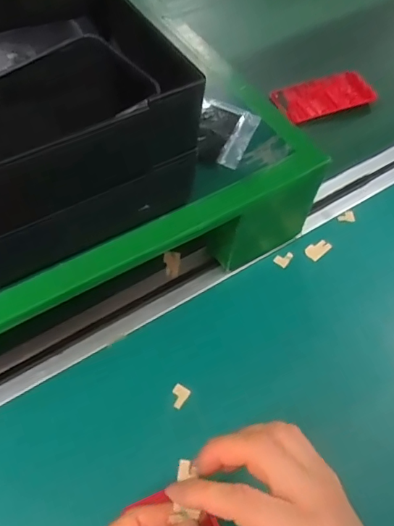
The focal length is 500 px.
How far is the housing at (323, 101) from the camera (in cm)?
61.9
